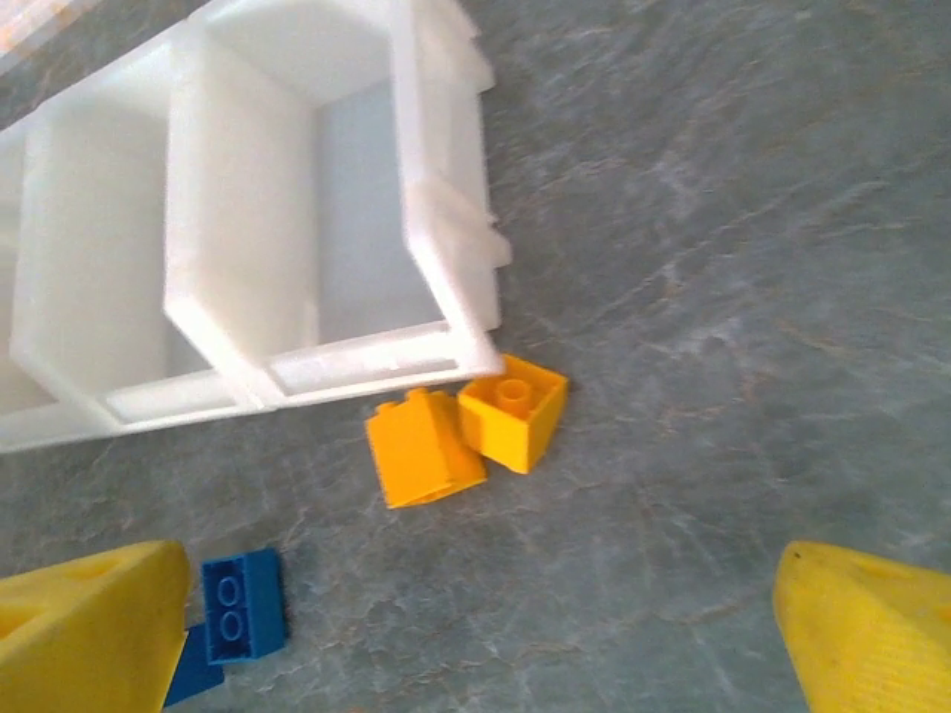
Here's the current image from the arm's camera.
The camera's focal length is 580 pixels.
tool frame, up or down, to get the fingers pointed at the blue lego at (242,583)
Move down.
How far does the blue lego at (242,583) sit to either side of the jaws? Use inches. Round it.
5 in left.
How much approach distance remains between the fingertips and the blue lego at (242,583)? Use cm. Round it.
14 cm from the fingertips.
